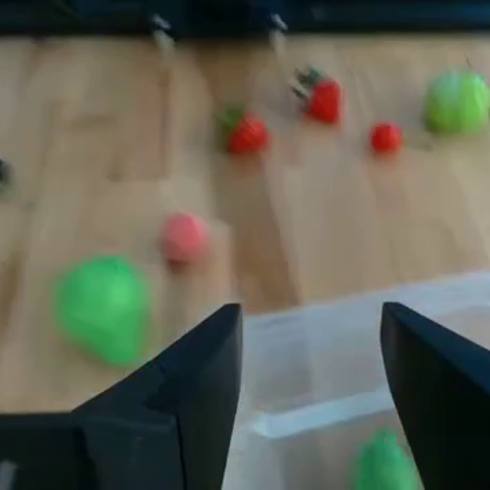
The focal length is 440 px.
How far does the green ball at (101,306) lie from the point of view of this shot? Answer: 22.8 cm or so.
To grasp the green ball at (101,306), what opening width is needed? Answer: It measures about 4.7 cm.
